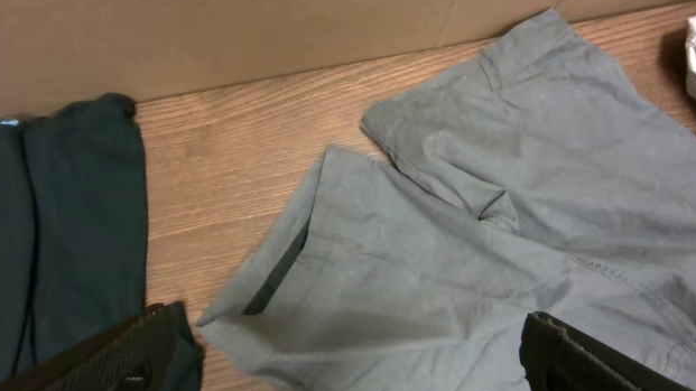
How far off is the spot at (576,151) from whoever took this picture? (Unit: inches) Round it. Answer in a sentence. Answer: The spot at (576,151) has a depth from the camera of 16 inches.
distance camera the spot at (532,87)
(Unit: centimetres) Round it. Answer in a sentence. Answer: The range from the camera to the spot at (532,87) is 43 centimetres.
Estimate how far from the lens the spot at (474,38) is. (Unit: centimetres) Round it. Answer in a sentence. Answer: Measured from the camera, the spot at (474,38) is 45 centimetres away.
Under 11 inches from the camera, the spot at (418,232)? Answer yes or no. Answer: no
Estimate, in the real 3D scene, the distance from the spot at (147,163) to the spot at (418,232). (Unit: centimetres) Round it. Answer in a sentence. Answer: The spot at (418,232) lies at a distance from the spot at (147,163) of about 32 centimetres.
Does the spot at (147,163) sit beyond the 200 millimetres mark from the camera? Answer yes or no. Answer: yes
